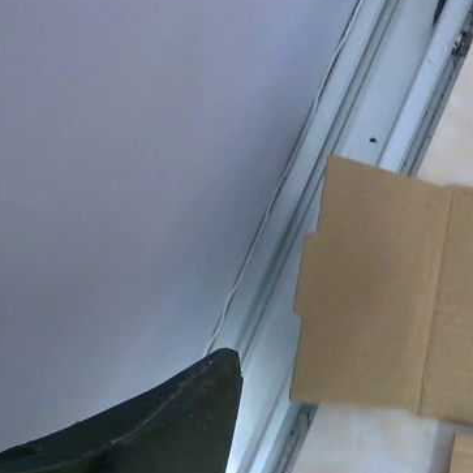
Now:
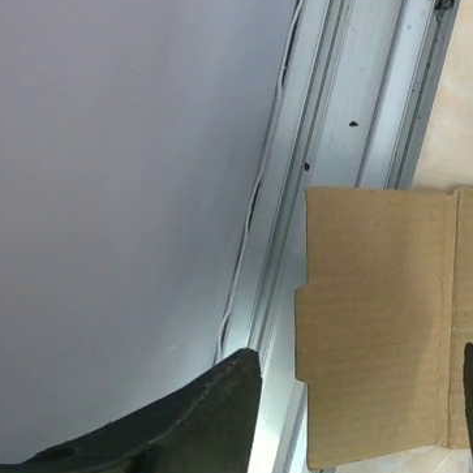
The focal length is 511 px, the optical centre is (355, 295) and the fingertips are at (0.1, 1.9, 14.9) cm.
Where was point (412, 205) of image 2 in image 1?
[413, 190]
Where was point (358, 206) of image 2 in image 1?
[369, 180]
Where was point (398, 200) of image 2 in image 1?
[402, 183]
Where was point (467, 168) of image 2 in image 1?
[463, 173]
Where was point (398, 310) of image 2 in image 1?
[389, 277]
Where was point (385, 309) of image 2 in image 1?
[378, 272]
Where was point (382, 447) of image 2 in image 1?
[359, 397]
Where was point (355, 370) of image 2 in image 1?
[345, 320]
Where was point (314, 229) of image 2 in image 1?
[329, 190]
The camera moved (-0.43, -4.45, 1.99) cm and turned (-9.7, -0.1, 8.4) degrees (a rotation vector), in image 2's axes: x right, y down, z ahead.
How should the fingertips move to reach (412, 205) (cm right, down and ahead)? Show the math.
Match in image 1: (413, 190)
Lens distortion: small
Without the rotation = (413, 190) rotated by (9.7, 0.1, -8.4) degrees = (394, 88)
Parallax in y = 88 - 205 = -117 px
Pixels from centre = 88 - 295 = -207 px
Depth = (focal length × move down - pixels from centre × move ahead) / parallax = (511 × (-4.45) - (-207) × 1.99) / (-117) = (-2273.95 - (-411.93)) / (-117) = -1862.02 / (-117) = 15.9 cm
Right of the camera = (x - centre x) × depth / focal length = (412 - 355) × 15.9 / 511 = 1.8 cm
Down from the camera = (y - centre y) × depth / focal length = (205 - 295) × 15.9 / 511 = -2.8 cm
Offset = (right, down, depth) - fingertips = (1.8, -2.8, 15.9) - (0.1, 1.9, 14.9) = (1.7, -4.7, 1.0) cm
Between the fingers? no
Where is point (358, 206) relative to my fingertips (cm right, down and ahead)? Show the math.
Match in image 1: (369, 180)
Lens distortion: small
Without the rotation = (369, 180) rotated by (9.7, 0.1, -8.4) degrees = (346, 84)
Parallax in y = 84 - 206 = -122 px
Pixels from centre = 84 - 295 = -211 px
Depth = (focal length × move down - pixels from centre × move ahead) / parallax = (511 × (-4.45) - (-211) × 1.99) / (-122) = (-2273.95 - (-419.89)) / (-122) = -1854.06 / (-122) = 15.2 cm
Right of the camera = (x - centre x) × depth / focal length = (358 - 355) × 15.2 / 511 = 0.1 cm
Down from the camera = (y - centre y) × depth / focal length = (206 - 295) × 15.2 / 511 = -2.6 cm
Offset = (right, down, depth) - fingertips = (0.1, -2.6, 15.2) - (0.1, 1.9, 14.9) = (0.0, -4.5, 0.3) cm
Between the fingers? no
